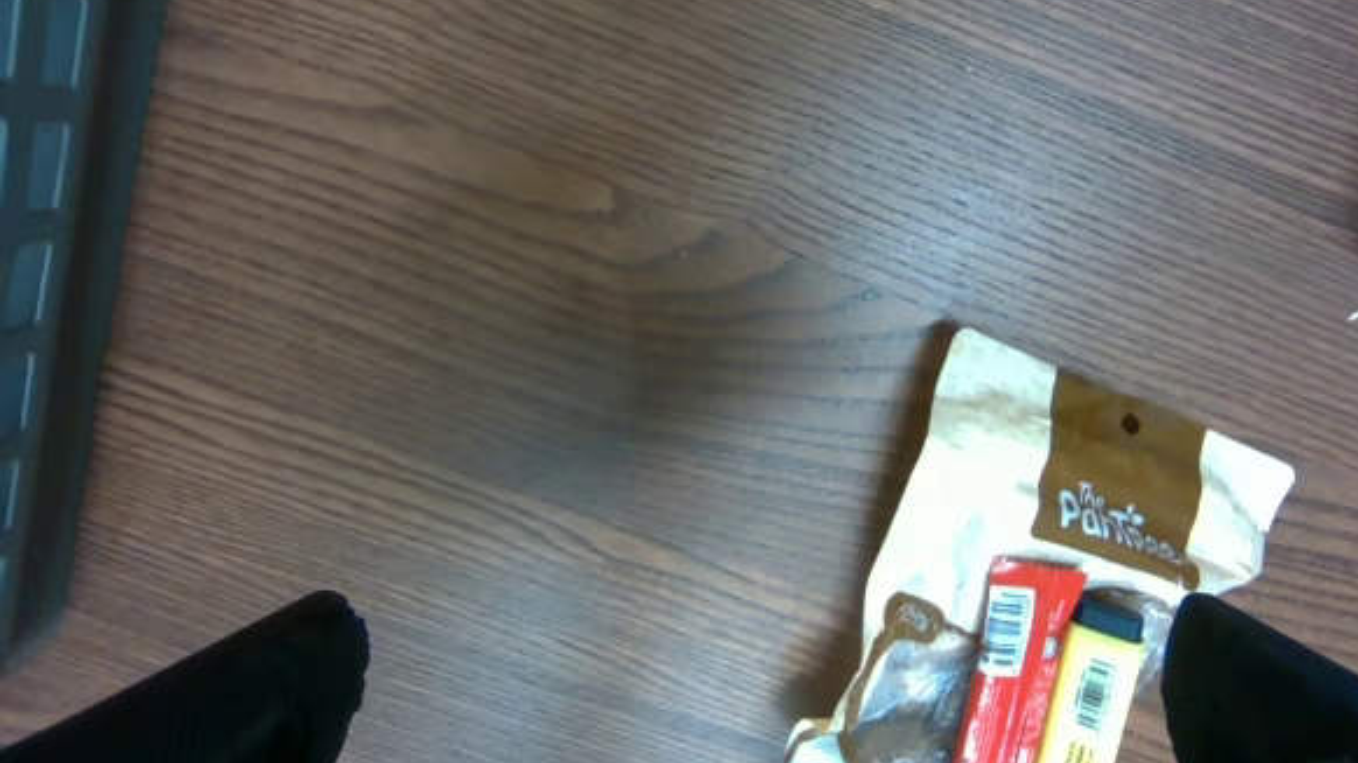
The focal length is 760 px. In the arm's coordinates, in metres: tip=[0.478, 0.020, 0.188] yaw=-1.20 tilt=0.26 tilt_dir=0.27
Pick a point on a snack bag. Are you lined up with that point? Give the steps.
Snack bag: pixel (1069, 474)
Going straight down, the gripper lands at: (732, 359)
Offset right in the picture ≈ 0.117 m
Offset up in the picture ≈ -0.034 m
Picture right, in the arm's axes = (cos(yaw), sin(yaw)) = (cos(-1.20), sin(-1.20)) = (0.362, -0.932)
Picture up, in the arm's axes = (-sin(yaw), cos(yaw)) = (0.932, 0.362)
Move = offset right × picture right + offset up × picture up = 0.117 × (0.362, -0.932) + (-0.034) × (0.932, 0.362) = (0.011, -0.121) m
Target = tip + move = (0.478, 0.020) + (0.011, -0.121) = (0.489, -0.101) m
Distance to move = √(0.011² + (-0.121)²) = 0.121 m
Lined up (within 0.02 m)? 0.121 ≥ 0.02, so no
